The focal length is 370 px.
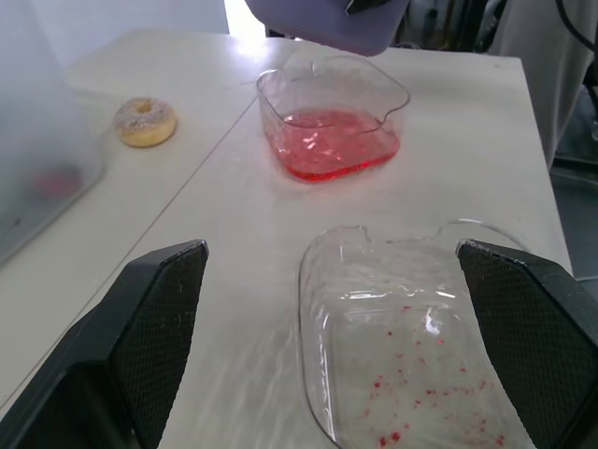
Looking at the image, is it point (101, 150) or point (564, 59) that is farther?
point (564, 59)

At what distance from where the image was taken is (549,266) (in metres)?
0.07

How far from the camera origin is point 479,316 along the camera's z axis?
9.1 cm

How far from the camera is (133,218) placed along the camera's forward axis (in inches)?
14.84

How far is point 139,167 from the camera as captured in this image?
43.6 cm

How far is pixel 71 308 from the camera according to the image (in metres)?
0.30

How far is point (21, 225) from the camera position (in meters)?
0.34

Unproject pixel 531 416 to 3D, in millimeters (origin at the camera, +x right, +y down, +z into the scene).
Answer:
(45, 37, 70)

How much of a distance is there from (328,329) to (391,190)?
7.08 inches

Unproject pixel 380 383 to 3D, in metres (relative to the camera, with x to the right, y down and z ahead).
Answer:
(0.056, 0.108, 0.253)

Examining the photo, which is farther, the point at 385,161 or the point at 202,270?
the point at 385,161

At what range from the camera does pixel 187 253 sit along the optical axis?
85 millimetres

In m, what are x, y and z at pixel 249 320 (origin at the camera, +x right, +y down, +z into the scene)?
(-0.039, 0.074, 0.288)

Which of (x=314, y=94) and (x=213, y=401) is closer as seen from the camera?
(x=213, y=401)

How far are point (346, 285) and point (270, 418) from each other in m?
0.12

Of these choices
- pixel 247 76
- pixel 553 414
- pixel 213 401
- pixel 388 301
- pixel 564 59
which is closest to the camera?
pixel 553 414

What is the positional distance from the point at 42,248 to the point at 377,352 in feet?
1.06

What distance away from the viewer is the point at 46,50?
0.34m

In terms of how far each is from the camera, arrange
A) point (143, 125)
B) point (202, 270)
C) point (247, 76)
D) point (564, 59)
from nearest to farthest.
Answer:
point (202, 270) → point (143, 125) → point (247, 76) → point (564, 59)

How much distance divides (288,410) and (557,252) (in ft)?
0.91

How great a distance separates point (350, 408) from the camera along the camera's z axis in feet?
0.79

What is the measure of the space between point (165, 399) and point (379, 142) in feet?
1.20

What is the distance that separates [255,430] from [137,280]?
0.656 ft
